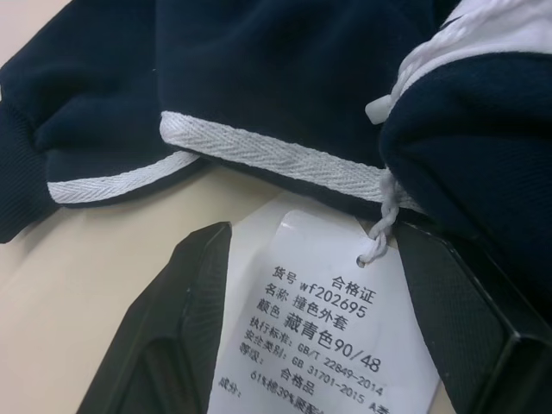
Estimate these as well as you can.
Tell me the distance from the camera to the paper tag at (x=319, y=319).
4 in
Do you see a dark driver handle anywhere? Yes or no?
No
